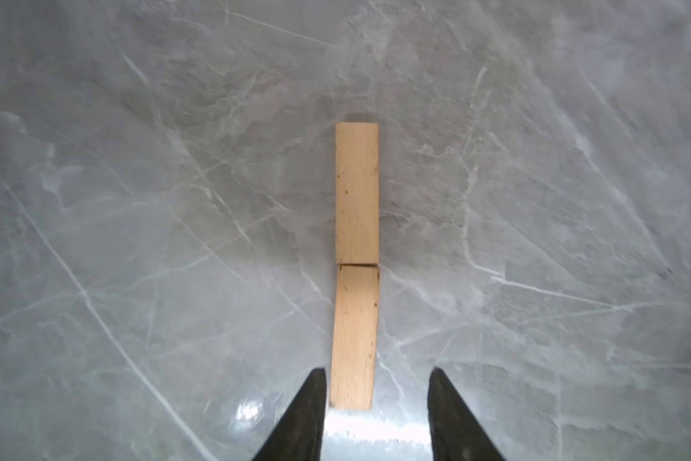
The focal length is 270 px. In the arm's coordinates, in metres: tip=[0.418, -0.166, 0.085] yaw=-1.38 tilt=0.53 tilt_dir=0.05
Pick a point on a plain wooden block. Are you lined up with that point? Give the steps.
Plain wooden block: pixel (357, 169)
Spot straight below the gripper: (367, 336)
Gap right in the image ~ -0.006 m
Gap up in the image ~ 0.088 m
Image right, in the arm's axes = (cos(yaw), sin(yaw)) = (cos(-1.38), sin(-1.38)) = (0.190, -0.982)
Image up, in the arm's axes = (-sin(yaw), cos(yaw)) = (0.982, 0.190)
Move = gap right * image right + gap up * image up = -0.006 * (0.190, -0.982) + 0.088 * (0.982, 0.190) = (0.085, 0.023) m
New position = tip + move = (0.418, -0.166) + (0.085, 0.023) = (0.503, -0.143) m
Distance to move = sqrt(0.085**2 + 0.023**2) = 0.088 m
Lined up (within 0.02 m)? 0.088 >= 0.02, so no
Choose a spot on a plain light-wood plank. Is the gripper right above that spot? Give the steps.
Plain light-wood plank: pixel (357, 291)
Spot straight below the gripper: (367, 336)
Gap right in the image ~ -0.006 m
Gap up in the image ~ 0.023 m
Image right, in the arm's axes = (cos(yaw), sin(yaw)) = (cos(-1.38), sin(-1.38)) = (0.190, -0.982)
Image up, in the arm's axes = (-sin(yaw), cos(yaw)) = (0.982, 0.190)
Move = gap right * image right + gap up * image up = -0.006 * (0.190, -0.982) + 0.023 * (0.982, 0.190) = (0.021, 0.010) m
New position = tip + move = (0.418, -0.166) + (0.021, 0.010) = (0.439, -0.156) m
Distance to move = sqrt(0.021**2 + 0.010**2) = 0.023 m
Lined up (within 0.02 m)? 0.023 >= 0.02, so no
